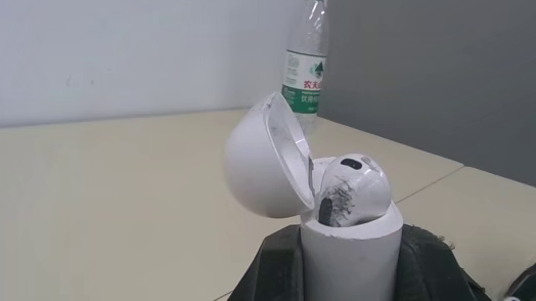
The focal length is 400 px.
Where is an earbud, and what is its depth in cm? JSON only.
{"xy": [354, 196], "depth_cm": 7.5}
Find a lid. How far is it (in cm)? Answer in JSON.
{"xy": [267, 163], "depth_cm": 7.3}
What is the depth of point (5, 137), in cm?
44.8
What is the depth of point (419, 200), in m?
0.487
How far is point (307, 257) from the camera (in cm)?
8.0
